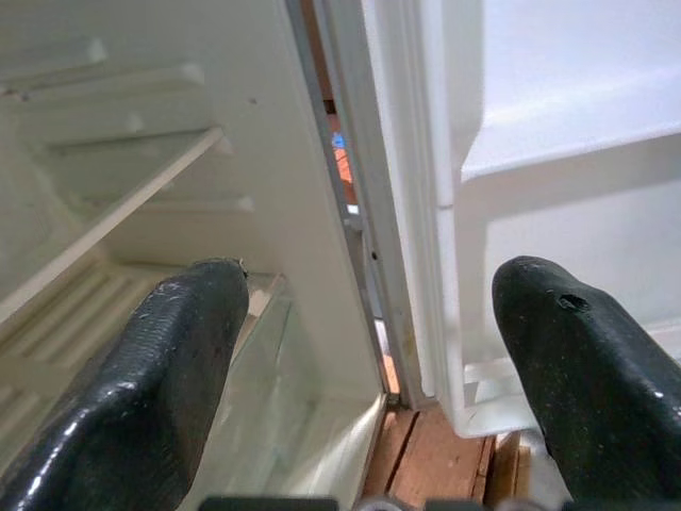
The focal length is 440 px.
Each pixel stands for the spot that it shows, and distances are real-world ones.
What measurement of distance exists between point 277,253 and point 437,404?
0.342 meters

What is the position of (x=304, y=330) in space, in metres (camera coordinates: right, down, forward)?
(-0.048, 0.096, 0.546)

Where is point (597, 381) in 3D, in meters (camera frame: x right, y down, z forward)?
(0.039, 0.020, 0.066)

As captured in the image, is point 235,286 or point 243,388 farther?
point 243,388

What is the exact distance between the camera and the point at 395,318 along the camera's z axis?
1.582 feet

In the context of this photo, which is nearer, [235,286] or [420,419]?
[235,286]

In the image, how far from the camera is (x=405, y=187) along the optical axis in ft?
1.128

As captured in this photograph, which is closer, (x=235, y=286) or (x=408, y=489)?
(x=235, y=286)

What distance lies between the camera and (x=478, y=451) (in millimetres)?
577

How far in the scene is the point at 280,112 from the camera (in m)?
0.364

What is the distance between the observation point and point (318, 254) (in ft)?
1.506

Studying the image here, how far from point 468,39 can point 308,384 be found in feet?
1.473

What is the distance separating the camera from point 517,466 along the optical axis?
69.2 cm

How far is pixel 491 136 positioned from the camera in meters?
0.311

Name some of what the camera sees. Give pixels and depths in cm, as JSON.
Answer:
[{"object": "fridge cabinet", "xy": [265, 161], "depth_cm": 40.1}]

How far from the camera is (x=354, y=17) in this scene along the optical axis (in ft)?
0.962

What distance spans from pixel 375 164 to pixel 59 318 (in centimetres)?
37.5

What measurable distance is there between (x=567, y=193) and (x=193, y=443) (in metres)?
0.401
